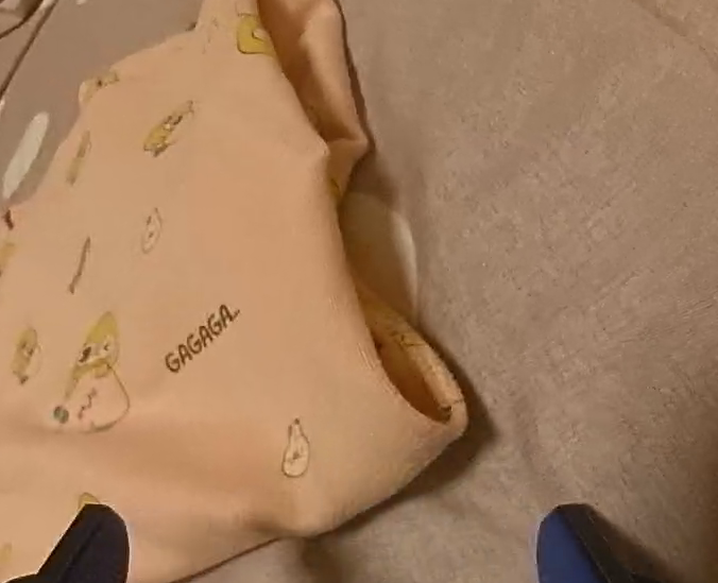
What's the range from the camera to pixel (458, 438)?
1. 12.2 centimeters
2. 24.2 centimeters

1. 12.2 centimeters

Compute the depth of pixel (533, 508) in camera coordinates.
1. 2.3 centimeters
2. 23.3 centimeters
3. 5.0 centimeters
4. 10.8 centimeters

4. 10.8 centimeters

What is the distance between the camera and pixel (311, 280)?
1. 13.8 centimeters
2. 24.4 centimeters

1. 13.8 centimeters

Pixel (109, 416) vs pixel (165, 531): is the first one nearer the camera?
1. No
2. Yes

1. No

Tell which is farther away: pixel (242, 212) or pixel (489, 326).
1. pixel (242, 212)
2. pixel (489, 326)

1. pixel (242, 212)

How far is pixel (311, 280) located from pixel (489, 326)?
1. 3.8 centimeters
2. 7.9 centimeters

1. 3.8 centimeters

